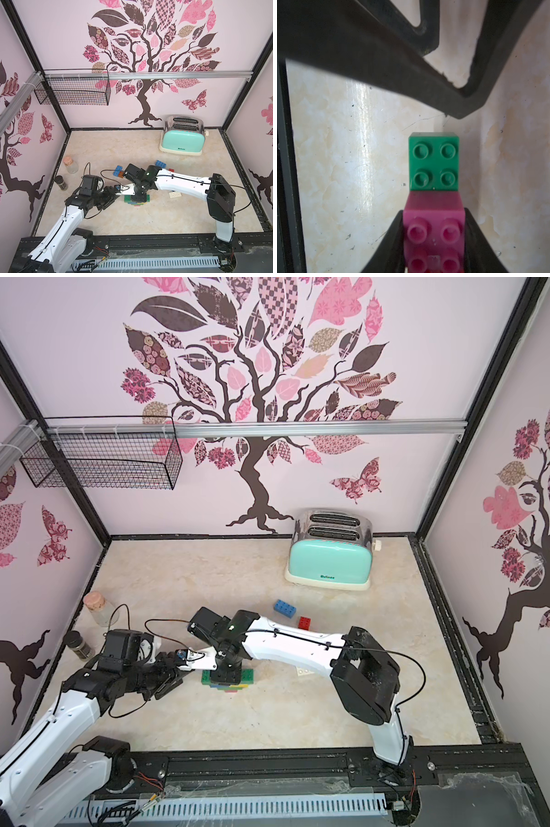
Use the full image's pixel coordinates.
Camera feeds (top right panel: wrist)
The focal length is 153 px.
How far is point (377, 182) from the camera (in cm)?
17.3
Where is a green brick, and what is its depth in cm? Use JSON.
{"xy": [433, 162], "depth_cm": 9.0}
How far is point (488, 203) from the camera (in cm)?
18.3
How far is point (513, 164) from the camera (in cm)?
17.8
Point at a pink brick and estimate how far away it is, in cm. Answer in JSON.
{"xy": [434, 236], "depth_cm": 7.5}
